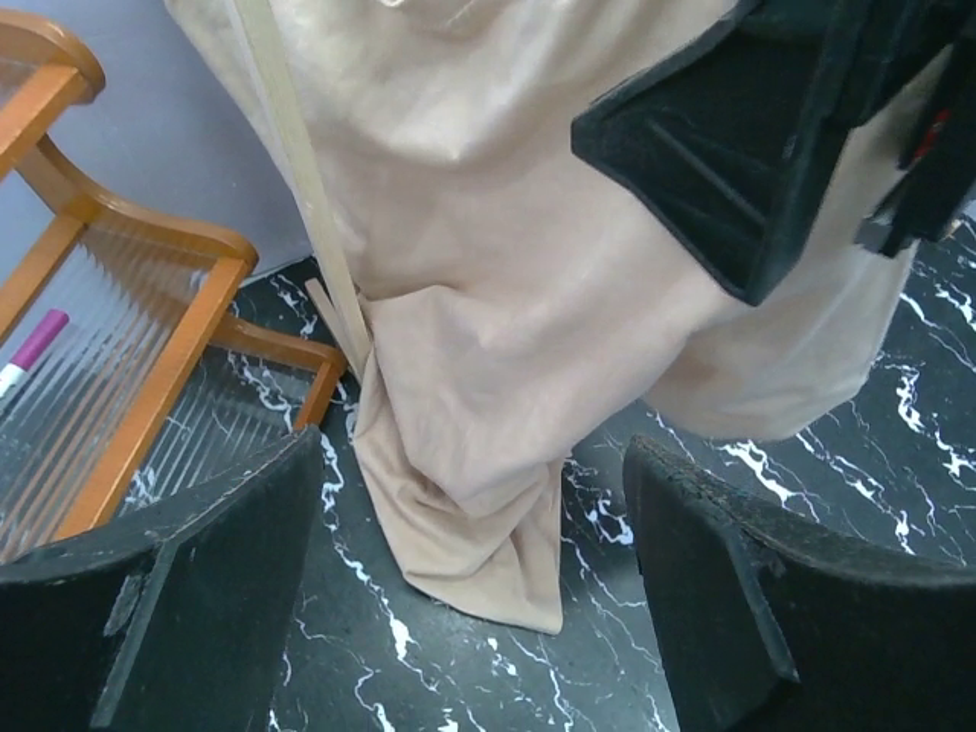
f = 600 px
- the pink marker seen at (46, 331) offset left or right: left: 268 millimeters
- TCP to the pink marker seen at (46, 331) along tool axis: 173 millimeters
